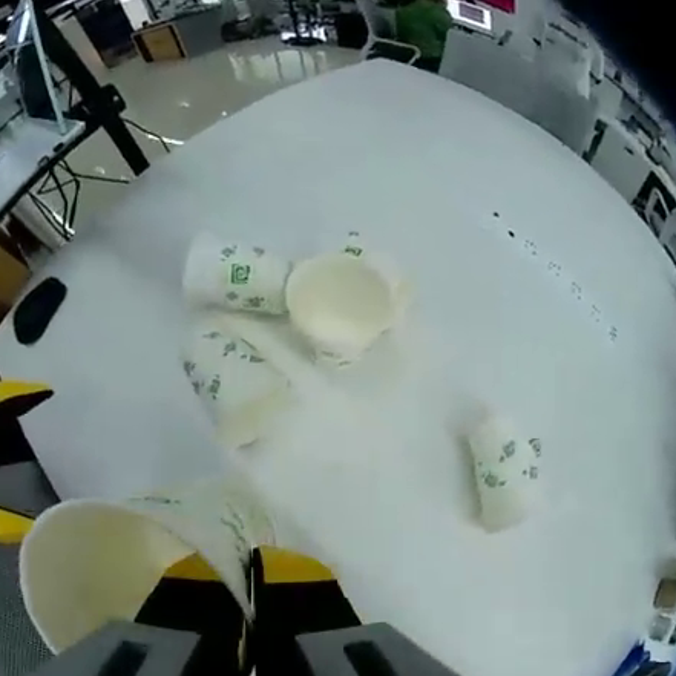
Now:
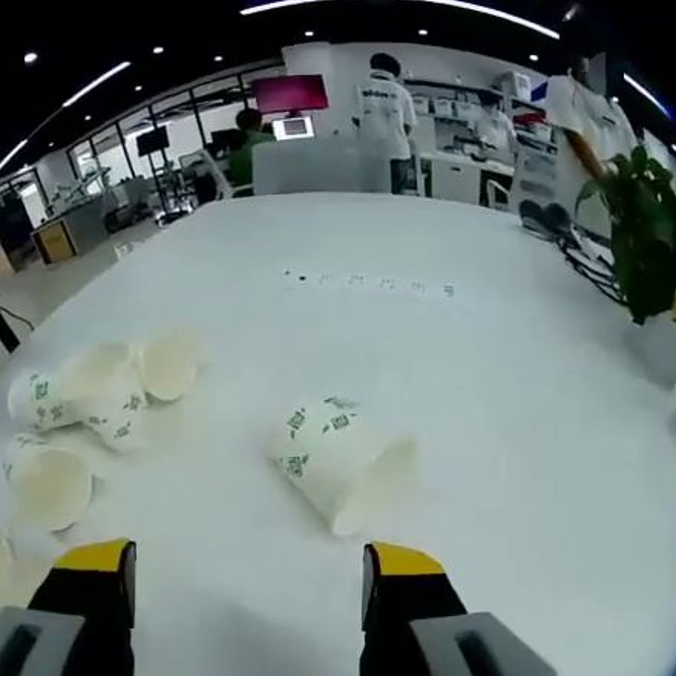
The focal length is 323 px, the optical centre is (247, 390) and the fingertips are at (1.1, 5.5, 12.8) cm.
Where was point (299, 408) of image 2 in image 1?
[512, 436]
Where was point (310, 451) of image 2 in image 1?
[507, 479]
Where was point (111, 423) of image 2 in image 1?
[339, 359]
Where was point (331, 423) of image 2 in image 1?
[529, 470]
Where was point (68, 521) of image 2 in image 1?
[256, 436]
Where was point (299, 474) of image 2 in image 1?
[489, 486]
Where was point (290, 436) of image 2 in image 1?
[499, 458]
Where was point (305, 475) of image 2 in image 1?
[493, 491]
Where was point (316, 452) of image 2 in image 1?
[510, 482]
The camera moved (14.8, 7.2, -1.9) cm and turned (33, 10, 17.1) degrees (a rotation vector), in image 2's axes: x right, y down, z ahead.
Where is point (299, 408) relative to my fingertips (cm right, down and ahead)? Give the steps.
Match in image 1: (512, 436)
Lens distortion: too large to triangulate
Estimated depth ≈ 18.9 cm
Right of the camera = (x − centre x) × depth / focal length = (299 − 247) × 18.9 / 323 = 3.0 cm
Down from the camera = (y − centre y) × depth / focal length = (408 − 390) × 18.9 / 323 = 1.1 cm
Offset = (right, down, depth) − fingertips = (3.0, 1.1, 18.9) − (1.1, 5.5, 12.8) = (1.9, -4.4, 6.1) cm
Between the fingers? no
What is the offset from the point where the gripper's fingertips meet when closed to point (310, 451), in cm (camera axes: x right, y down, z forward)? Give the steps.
Match in image 1: (507, 479)
Lens distortion: too large to triangulate
Estimated depth ≈ 17.2 cm
Right of the camera = (x − centre x) × depth / focal length = (310 − 247) × 17.2 / 323 = 3.4 cm
Down from the camera = (y − centre y) × depth / focal length = (451 − 390) × 17.2 / 323 = 3.2 cm
Offset = (right, down, depth) − fingertips = (3.4, 3.2, 17.2) − (1.1, 5.5, 12.8) = (2.3, -2.3, 4.4) cm
Between the fingers? no
